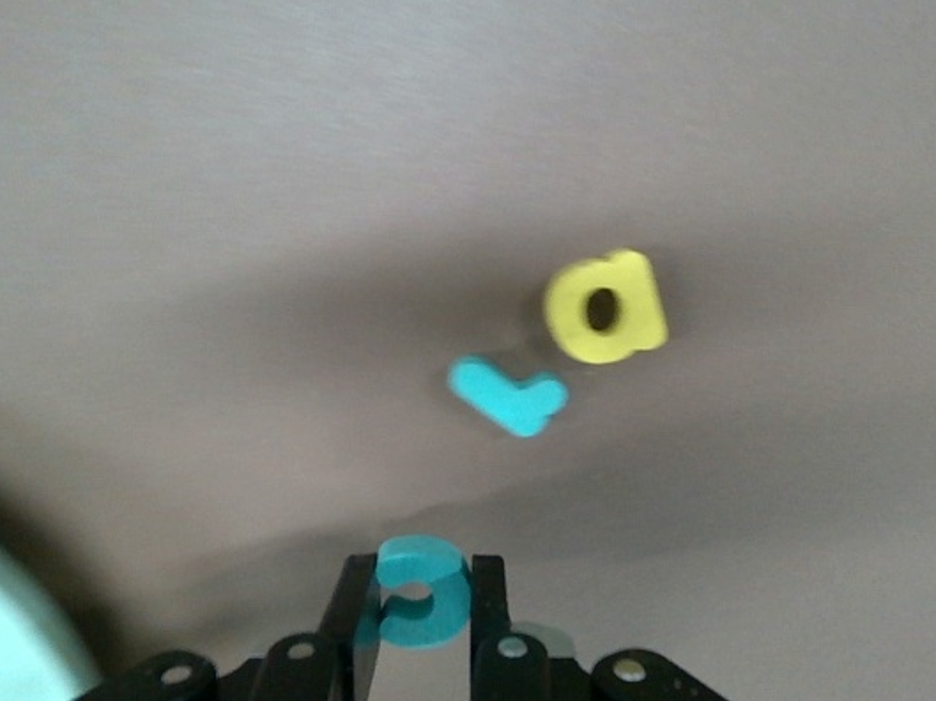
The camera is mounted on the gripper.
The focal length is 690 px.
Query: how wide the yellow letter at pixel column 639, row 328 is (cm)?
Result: Approximately 2.6 cm
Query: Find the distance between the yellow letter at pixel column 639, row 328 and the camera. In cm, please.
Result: Approximately 16.2 cm
